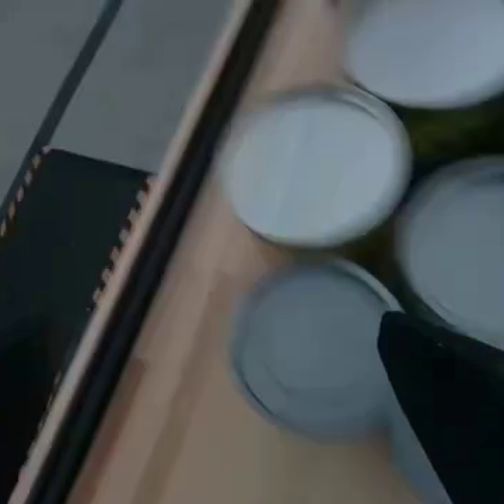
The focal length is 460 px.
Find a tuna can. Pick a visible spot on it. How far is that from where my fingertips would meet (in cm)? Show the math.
Where the fingertips would meet: pixel (231, 335), depth: about 11.0 cm
Tuna can: pixel (305, 364), depth: about 16.1 cm
Forward = object depth - fingertip depth = 16.1 - 11.0 = 5.1 cm
Right of the fingertips: about 3.1 cm
Down from the fingertips: about 2.0 cm
Straight-line distance = sqrt(forward^2 + right^2 + down^2) = sqrt(5.1^2 + 3.1^2 + 2.0^2) = 6.3 cm
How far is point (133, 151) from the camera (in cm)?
131.8
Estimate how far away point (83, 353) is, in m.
0.31
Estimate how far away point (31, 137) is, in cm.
145.6
